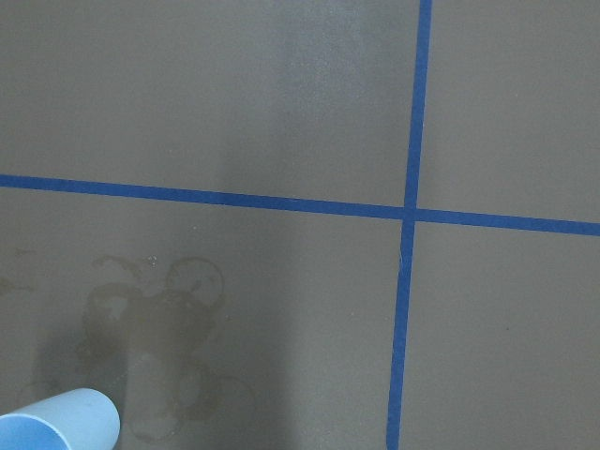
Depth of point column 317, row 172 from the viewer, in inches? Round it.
14 in
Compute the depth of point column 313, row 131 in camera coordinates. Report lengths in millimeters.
346 mm
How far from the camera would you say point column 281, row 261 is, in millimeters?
343 mm
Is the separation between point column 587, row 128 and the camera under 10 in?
no
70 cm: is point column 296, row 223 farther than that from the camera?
no
